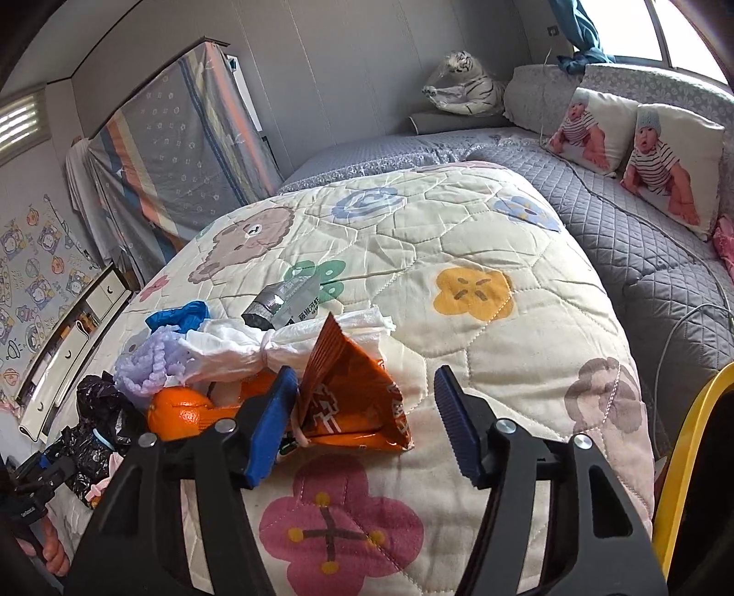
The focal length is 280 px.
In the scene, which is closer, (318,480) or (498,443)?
(498,443)

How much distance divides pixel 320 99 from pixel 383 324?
2.239 m

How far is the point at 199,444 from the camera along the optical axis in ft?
0.196

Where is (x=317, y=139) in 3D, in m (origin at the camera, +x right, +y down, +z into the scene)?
(-0.391, -1.255, 1.957)

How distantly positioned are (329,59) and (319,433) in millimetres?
2343

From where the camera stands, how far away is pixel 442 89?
1477 millimetres

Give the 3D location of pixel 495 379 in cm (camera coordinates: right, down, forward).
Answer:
(7.1, 4.5, 14.0)

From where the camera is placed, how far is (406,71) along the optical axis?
5.217 ft

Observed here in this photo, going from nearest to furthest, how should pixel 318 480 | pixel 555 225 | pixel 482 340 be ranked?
1. pixel 318 480
2. pixel 482 340
3. pixel 555 225

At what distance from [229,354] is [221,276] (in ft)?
0.755

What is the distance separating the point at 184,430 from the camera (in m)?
0.147

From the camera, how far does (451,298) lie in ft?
0.660

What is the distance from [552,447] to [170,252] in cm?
258.8

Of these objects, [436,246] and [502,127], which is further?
[502,127]

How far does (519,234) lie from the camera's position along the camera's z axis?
9.25 inches

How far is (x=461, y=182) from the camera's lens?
36.6cm

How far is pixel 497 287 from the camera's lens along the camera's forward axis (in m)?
0.193
